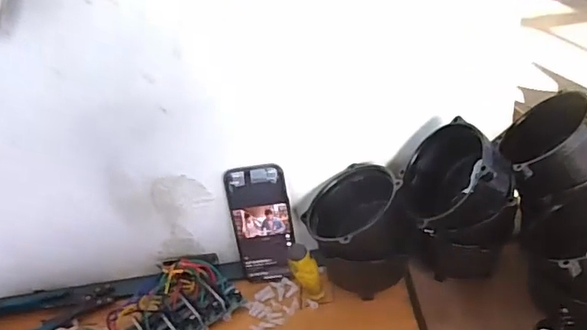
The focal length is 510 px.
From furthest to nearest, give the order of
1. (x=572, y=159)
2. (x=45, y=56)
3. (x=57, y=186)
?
(x=57, y=186)
(x=45, y=56)
(x=572, y=159)

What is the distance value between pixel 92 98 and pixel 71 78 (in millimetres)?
29

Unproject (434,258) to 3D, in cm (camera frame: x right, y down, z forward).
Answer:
(17.8, 11.9, 61.6)

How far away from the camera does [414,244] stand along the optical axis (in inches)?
24.42

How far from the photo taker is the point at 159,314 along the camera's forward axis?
66.4 cm

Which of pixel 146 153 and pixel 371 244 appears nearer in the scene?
pixel 371 244

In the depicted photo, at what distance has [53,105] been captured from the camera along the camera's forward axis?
679 millimetres

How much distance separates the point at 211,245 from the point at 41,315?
25.1cm

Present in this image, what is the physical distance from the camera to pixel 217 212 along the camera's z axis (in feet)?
2.421

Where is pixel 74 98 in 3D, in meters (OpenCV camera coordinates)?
(-0.253, -0.072, 0.667)

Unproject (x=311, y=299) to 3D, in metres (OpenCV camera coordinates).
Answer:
(0.026, 0.181, 0.669)

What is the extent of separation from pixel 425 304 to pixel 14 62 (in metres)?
0.566

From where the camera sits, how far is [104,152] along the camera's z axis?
70.1 centimetres

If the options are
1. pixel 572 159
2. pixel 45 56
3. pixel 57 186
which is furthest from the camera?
pixel 57 186

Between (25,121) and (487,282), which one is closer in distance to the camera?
(487,282)

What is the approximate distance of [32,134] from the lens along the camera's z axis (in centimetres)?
70.6

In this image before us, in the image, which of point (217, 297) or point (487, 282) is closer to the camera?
point (487, 282)

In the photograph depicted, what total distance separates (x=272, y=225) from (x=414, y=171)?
8.09 inches

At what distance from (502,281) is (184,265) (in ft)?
1.406

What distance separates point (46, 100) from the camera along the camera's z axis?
67.6 centimetres

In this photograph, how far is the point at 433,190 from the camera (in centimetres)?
65.8

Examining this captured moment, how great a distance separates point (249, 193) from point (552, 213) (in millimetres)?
387

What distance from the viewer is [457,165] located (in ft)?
2.215
